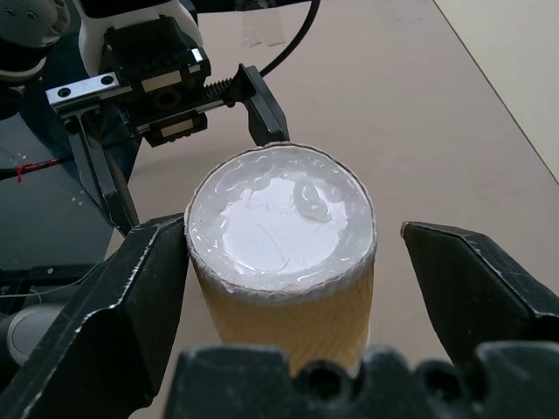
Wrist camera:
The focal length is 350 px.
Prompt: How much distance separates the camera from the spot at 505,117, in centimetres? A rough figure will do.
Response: 34 cm

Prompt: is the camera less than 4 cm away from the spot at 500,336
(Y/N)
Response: N

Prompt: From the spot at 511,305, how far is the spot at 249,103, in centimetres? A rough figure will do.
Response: 15 cm

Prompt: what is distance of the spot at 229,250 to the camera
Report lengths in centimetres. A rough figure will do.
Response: 9 cm

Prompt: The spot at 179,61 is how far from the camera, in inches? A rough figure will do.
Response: 6 in

